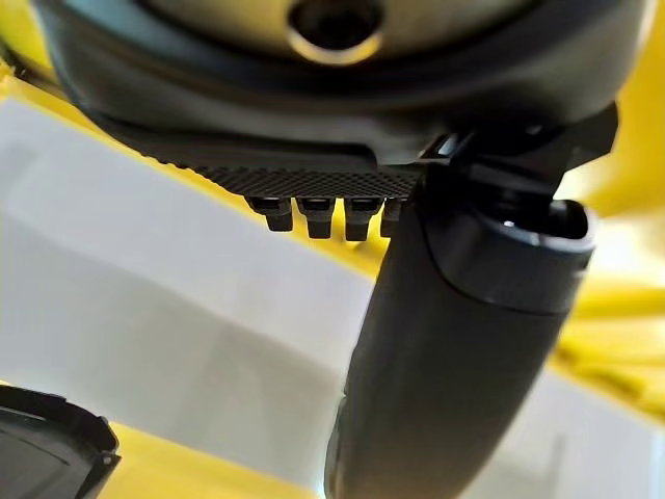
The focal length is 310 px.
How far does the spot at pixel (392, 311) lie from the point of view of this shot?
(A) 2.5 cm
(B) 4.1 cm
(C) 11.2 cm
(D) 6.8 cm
D

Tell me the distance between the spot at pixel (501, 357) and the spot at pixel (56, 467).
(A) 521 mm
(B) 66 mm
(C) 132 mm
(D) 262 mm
C

